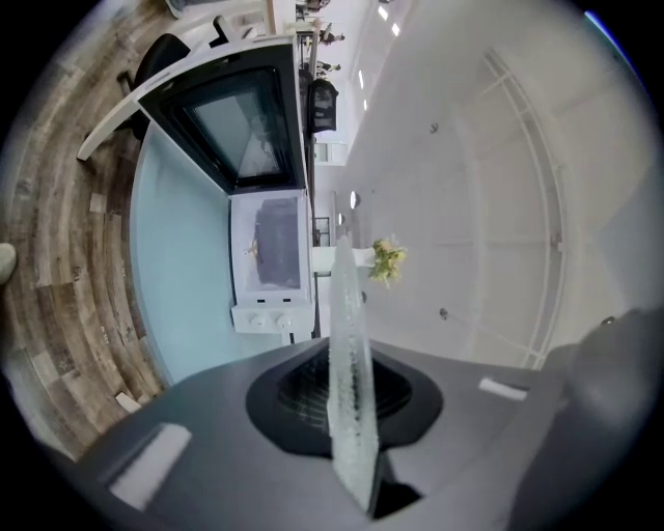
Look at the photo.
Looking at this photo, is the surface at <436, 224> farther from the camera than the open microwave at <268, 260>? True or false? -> True.
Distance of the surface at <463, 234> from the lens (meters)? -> Approx. 2.14 metres.
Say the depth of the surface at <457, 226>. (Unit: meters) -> Approx. 2.23 metres.
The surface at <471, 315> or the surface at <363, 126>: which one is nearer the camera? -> The surface at <471, 315>.
